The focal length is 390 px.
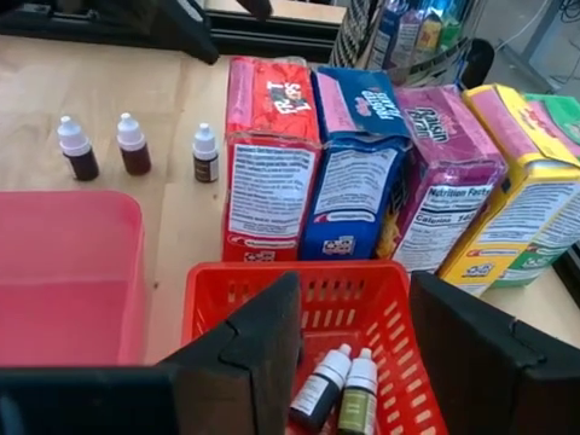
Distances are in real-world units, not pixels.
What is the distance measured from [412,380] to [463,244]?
0.083m

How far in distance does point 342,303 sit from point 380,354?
3.5cm

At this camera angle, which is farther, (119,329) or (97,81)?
(97,81)

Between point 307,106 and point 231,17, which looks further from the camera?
point 231,17

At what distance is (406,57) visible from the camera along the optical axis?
290mm

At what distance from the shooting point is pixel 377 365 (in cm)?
21.5

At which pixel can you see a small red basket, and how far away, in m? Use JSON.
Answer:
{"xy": [326, 303], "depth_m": 0.220}

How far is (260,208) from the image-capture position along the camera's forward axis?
192 mm

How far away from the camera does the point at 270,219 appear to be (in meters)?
0.197

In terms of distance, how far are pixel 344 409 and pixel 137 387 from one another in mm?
182

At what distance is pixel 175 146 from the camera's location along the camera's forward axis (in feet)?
1.103

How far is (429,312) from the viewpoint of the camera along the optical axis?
0.088 meters

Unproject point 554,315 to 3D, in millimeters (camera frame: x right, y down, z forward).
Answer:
(192, 72, 268)

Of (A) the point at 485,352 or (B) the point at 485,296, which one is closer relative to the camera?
(A) the point at 485,352

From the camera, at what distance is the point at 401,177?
0.195m

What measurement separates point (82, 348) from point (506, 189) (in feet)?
0.784

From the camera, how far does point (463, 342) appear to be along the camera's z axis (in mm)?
72

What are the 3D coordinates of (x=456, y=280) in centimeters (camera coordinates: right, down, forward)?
(10.8, 4.1, 24.6)
